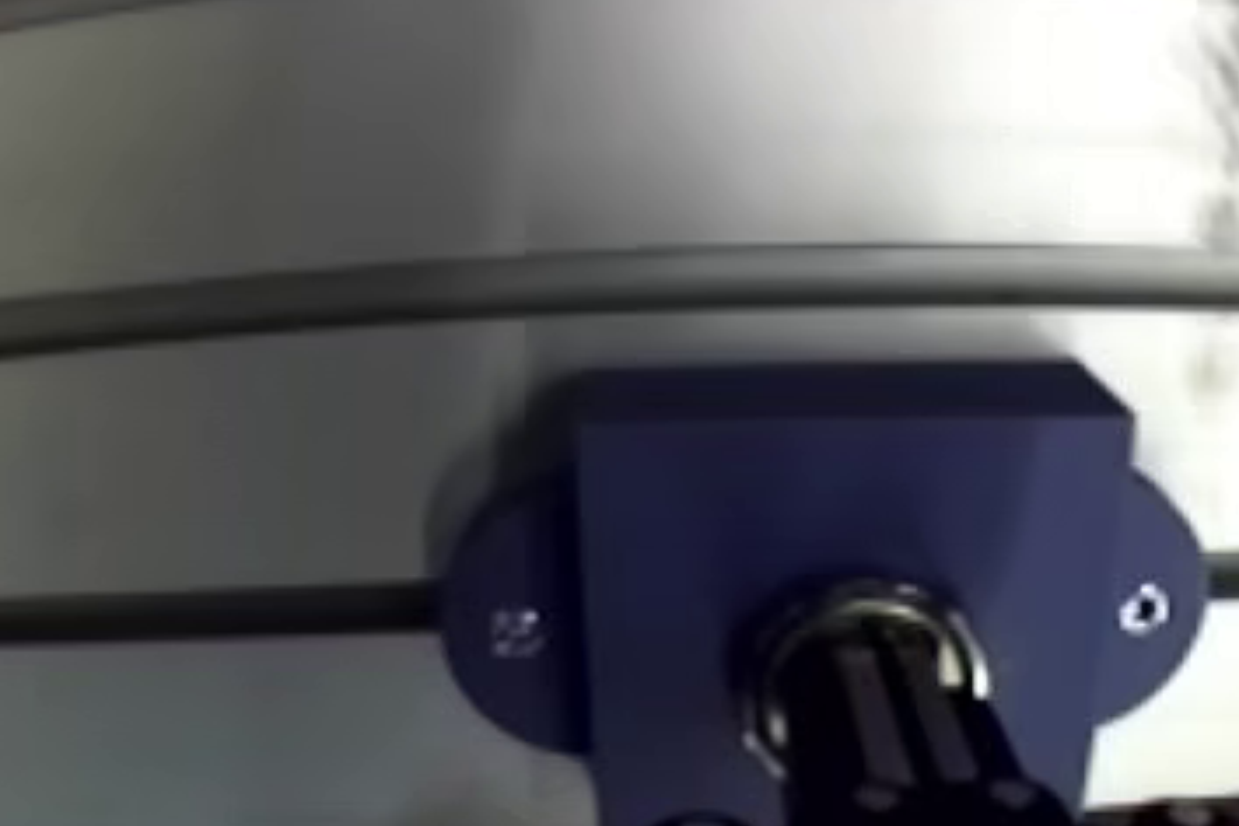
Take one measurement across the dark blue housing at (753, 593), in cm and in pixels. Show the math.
True size ~ 11.6 cm
Edge pixels: (437, 622), (1197, 553)
Size in pixels = sqrt((1197 - 437)**2 + (622 - 553)**2) = 763 px
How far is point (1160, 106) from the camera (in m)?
0.175
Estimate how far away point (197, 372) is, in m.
0.191
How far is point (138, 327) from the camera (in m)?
0.194
